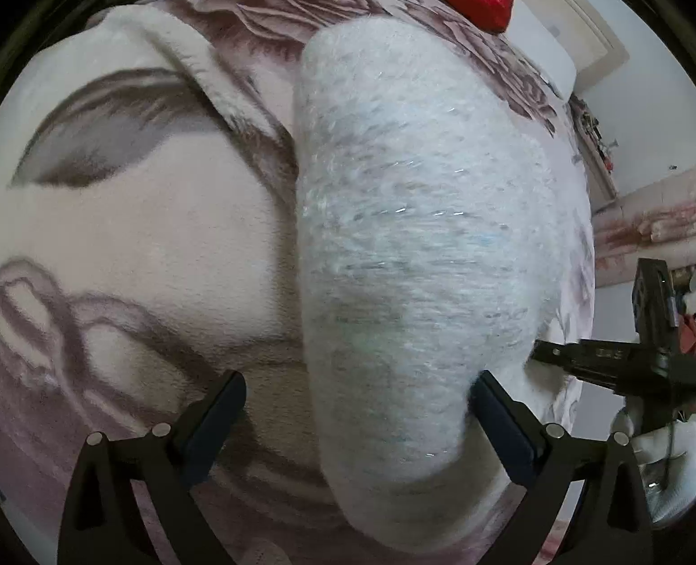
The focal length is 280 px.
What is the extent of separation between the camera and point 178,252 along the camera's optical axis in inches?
5.31

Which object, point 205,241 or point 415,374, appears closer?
point 415,374

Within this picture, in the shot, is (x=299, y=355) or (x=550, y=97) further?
(x=550, y=97)

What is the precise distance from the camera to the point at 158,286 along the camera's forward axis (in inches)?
5.00

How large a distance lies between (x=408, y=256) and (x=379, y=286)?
0.63 inches

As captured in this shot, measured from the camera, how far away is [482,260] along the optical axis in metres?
0.11

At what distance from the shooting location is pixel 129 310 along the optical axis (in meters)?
0.12

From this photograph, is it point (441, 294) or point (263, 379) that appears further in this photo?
point (263, 379)

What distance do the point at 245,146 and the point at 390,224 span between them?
11.8 centimetres

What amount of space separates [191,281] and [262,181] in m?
0.07

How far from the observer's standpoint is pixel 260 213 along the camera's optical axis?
157mm

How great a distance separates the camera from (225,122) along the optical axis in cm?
15.2

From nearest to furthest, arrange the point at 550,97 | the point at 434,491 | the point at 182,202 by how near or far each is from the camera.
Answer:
the point at 434,491 → the point at 182,202 → the point at 550,97

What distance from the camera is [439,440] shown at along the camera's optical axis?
10.0cm

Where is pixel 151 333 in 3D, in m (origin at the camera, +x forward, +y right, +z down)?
(0.121, -0.108, 0.026)

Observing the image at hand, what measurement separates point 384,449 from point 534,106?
2.760ft

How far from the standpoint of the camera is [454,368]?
0.342 ft

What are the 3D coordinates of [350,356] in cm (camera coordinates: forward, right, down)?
(10.7, 0.1, 3.0)

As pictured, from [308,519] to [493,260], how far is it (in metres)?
0.19

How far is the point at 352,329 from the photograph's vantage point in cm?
10.7

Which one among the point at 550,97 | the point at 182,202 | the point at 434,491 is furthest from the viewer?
the point at 550,97

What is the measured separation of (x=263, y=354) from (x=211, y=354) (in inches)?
1.18

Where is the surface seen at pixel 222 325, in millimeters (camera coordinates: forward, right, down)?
(138, -68, 23)
